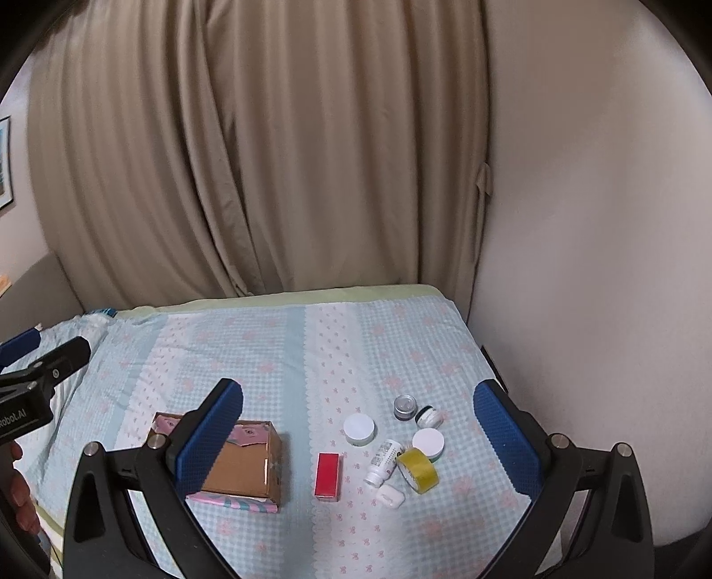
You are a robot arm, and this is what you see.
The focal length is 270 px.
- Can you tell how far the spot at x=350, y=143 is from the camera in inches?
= 30
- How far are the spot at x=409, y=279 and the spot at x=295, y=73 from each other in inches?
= 35
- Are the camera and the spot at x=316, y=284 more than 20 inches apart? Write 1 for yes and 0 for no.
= 1
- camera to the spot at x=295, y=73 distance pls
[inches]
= 24
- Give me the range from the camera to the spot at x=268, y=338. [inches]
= 33
